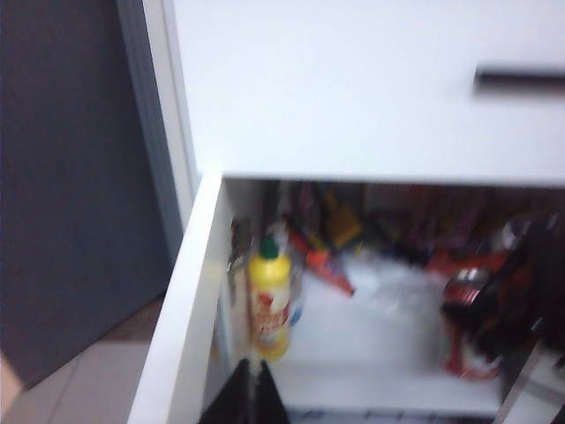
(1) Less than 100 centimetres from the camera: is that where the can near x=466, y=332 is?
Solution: Yes.
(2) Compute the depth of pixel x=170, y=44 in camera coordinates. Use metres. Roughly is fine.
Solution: 0.31
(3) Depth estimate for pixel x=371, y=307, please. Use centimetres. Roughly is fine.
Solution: 77
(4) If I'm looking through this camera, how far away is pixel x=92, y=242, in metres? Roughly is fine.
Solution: 1.22
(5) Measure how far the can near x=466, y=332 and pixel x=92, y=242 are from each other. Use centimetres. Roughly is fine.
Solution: 111
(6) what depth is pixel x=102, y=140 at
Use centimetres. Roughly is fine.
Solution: 110
